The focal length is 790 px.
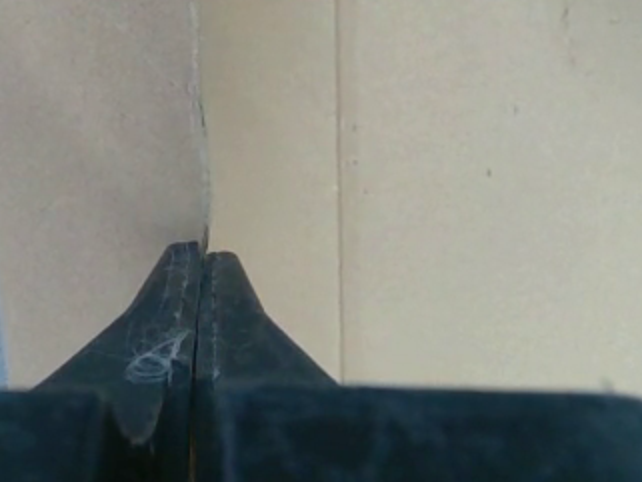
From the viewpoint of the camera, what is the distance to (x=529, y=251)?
378 mm

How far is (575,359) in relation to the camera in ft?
1.313

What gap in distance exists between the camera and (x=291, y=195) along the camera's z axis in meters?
0.360

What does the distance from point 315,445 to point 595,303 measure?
0.377 metres

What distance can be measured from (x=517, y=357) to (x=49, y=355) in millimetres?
285

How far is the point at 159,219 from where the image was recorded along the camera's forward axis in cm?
14.3

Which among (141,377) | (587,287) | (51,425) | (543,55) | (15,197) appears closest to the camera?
(51,425)

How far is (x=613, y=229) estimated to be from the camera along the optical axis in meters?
0.378

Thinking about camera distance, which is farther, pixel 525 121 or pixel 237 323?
pixel 525 121

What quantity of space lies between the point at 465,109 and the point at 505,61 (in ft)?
0.085

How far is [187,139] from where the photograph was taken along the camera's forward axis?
13.8cm

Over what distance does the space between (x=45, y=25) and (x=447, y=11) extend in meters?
0.239

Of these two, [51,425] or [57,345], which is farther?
[57,345]

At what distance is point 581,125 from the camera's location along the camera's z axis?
359mm

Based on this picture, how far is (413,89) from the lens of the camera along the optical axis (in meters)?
0.347

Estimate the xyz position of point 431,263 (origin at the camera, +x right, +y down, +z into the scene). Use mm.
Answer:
(49, 9, 377)

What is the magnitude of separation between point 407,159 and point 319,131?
1.63 inches

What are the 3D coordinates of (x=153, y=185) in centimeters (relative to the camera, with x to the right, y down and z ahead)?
(-3.1, -1.0, 14.1)

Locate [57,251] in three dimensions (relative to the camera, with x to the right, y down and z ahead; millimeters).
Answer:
(-50, 2, 145)

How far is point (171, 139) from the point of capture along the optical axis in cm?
13.8

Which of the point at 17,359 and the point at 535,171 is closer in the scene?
the point at 17,359

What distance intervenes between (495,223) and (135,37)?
0.876ft

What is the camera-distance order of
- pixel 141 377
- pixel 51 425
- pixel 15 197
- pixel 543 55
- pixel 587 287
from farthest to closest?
pixel 587 287 > pixel 543 55 > pixel 15 197 > pixel 141 377 > pixel 51 425
